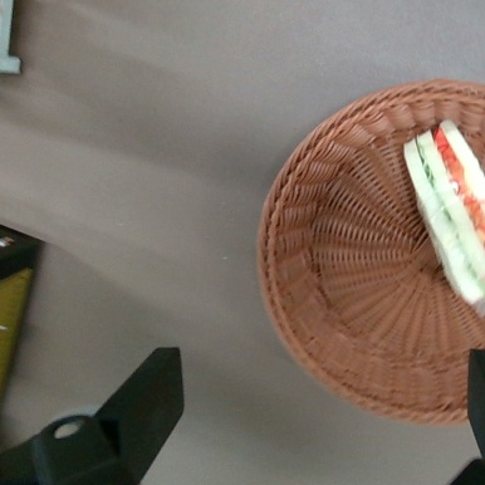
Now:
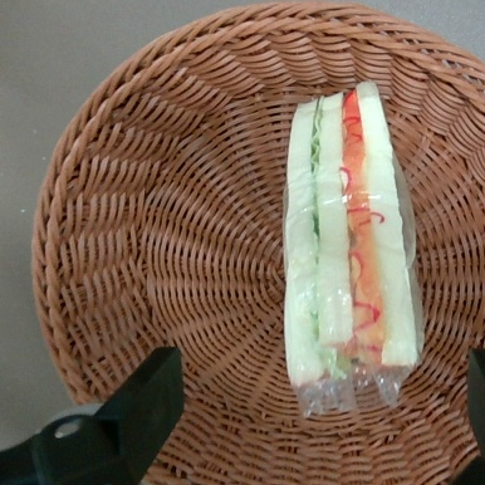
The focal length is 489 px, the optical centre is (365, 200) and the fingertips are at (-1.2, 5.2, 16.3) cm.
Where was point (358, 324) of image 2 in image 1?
out of view
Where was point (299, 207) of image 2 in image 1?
[435, 209]
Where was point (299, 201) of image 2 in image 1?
[433, 205]
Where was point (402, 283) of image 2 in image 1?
out of view
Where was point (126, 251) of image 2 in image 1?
[306, 266]
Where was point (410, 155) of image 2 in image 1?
[480, 157]
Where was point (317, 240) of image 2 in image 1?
[453, 225]
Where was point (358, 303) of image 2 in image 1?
out of view
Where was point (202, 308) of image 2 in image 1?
[363, 292]
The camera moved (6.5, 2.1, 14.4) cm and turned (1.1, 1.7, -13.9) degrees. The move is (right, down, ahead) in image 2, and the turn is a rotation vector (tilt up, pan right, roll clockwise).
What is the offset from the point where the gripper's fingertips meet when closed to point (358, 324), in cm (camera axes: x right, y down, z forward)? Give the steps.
In image 1: out of view, so can't triangulate
Estimated depth ≈ 17.7 cm
Right of the camera = (x - centre x) * depth / focal length = (358 - 365) * 17.7 / 489 = -0.3 cm
Down from the camera = (y - centre y) * depth / focal length = (324 - 200) * 17.7 / 489 = 4.5 cm
From the fingertips = (right, down, depth) - fingertips = (-0.3, 4.5, 17.7) - (-1.2, 5.2, 16.3) = (0.9, -0.7, 1.4) cm
Between the fingers? maybe
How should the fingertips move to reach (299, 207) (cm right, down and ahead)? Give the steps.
In image 1: (435, 209)
Lens distortion: small
Without the rotation = (435, 209) rotated by (-1.1, -1.7, 13.9) degrees = (415, 233)
Parallax in x = 415 - 299 = 116 px
Pixels from centre = 415 - 365 = 50 px
Depth = (focal length * move right - pixels from centre * move ahead) / parallax = (489 * 6.5 - 50 * 14.4) / 116 = (3178.5 - 720) / 116 = 2458.5 / 116 = 21.2 cm
Right of the camera = (x - centre x) * depth / focal length = (299 - 365) * 21.2 / 489 = -2.9 cm
Down from the camera = (y - centre y) * depth / focal length = (207 - 200) * 21.2 / 489 = 0.3 cm
From the fingertips = (right, down, depth) - fingertips = (-2.9, 0.3, 21.2) - (-1.2, 5.2, 16.3) = (-1.7, -4.9, 4.9) cm
Between the fingers? no
